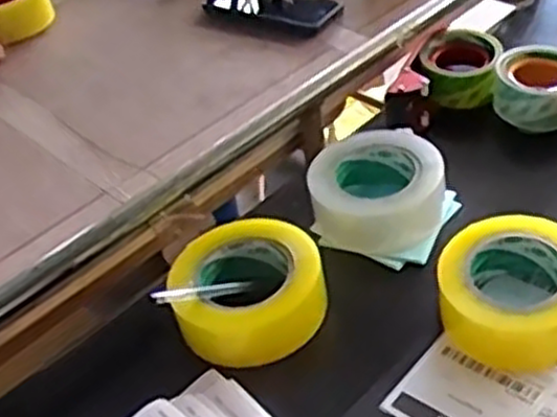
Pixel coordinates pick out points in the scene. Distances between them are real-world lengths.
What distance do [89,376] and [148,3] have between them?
1.315 ft

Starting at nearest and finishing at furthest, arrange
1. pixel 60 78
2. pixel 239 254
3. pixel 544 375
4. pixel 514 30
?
pixel 544 375
pixel 239 254
pixel 60 78
pixel 514 30

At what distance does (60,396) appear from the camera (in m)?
0.615

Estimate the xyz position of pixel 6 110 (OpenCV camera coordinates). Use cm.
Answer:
(-22.0, -8.1, 70.5)

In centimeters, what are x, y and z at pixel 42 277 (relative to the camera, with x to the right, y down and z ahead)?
(-16.1, 4.7, 59.4)

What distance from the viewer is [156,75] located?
2.487 ft

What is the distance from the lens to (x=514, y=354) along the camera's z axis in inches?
22.78

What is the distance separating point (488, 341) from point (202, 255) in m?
0.223

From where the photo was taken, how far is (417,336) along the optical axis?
24.29 inches

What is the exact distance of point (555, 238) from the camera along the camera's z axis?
2.034 ft

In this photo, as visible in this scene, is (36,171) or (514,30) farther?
(514,30)

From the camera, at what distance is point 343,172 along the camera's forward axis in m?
0.704

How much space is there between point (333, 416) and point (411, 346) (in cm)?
8.0

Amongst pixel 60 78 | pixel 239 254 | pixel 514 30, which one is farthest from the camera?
pixel 514 30

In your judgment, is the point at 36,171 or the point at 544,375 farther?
the point at 36,171

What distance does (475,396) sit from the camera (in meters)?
0.579

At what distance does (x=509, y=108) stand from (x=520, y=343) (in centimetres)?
26.8

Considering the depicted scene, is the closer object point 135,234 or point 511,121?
point 135,234

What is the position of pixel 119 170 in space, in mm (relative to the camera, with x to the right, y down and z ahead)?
(-129, -31, 701)

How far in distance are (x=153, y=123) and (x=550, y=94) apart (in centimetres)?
35.8

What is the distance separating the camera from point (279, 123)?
70.7 centimetres

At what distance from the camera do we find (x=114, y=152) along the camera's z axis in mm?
703

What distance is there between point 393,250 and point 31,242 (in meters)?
0.278
